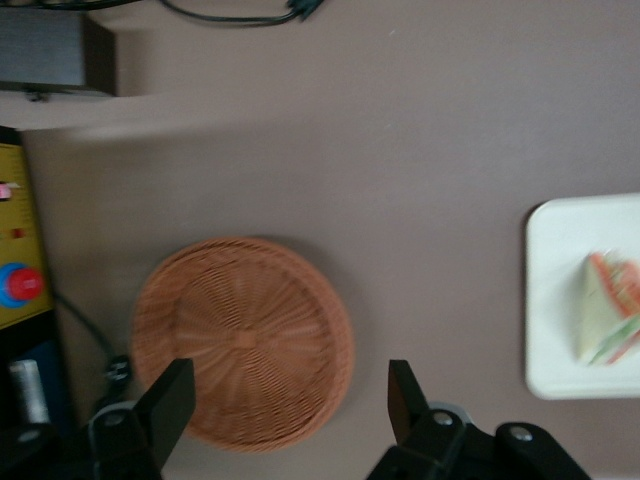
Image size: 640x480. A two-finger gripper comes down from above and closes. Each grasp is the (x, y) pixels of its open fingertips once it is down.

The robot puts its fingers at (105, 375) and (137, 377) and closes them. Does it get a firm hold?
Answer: Yes

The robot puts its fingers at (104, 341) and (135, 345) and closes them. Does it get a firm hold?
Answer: No

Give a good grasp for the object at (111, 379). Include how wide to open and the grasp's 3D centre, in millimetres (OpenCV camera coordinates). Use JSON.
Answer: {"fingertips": [[105, 368], [134, 381]], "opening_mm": 47, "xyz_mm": [-294, 188, 558]}

